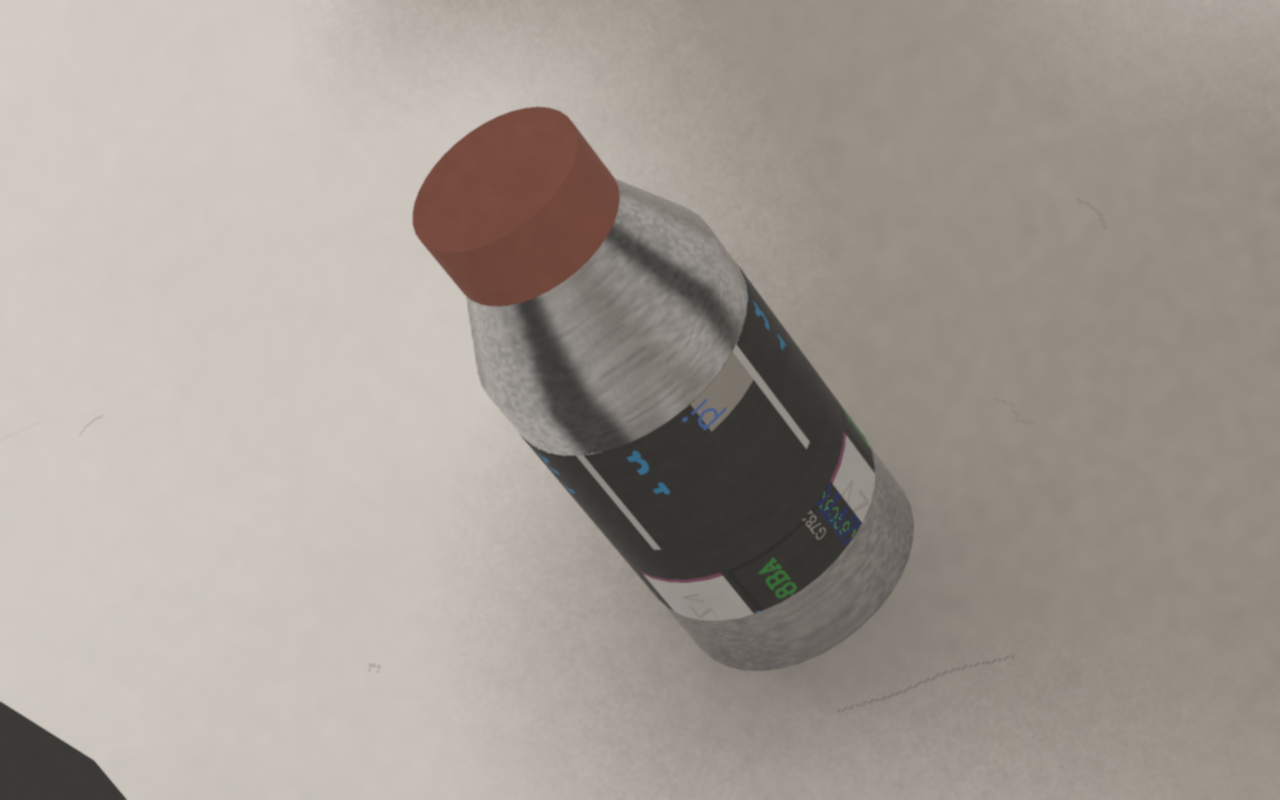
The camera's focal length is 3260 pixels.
Input: Work out how far the bottle @ (664, 394) is from the camera's viewpoint. Give it in millimetres. Tell me briefly.
Output: The estimated depth of the bottle @ (664, 394) from the camera is 510 millimetres.
Input: Work out how far the spot at (846, 519) is from the camera's viewpoint. Give it in millimetres. Tell me briefly.
Output: The estimated depth of the spot at (846, 519) from the camera is 540 millimetres.
Input: Work out how far the spot at (732, 501) is from the camera's viewpoint. Give it in millimetres. Tell me briefly.
Output: The estimated depth of the spot at (732, 501) from the camera is 525 millimetres.
Input: Work out how far the spot at (496, 390) is from the camera's viewpoint. Give it in millimetres. Tell me briefly.
Output: The estimated depth of the spot at (496, 390) from the camera is 519 millimetres.
Input: Work out how far the spot at (514, 135) is from the camera's viewpoint. Give it in millimetres. Tell me briefly.
Output: The estimated depth of the spot at (514, 135) from the camera is 510 millimetres.
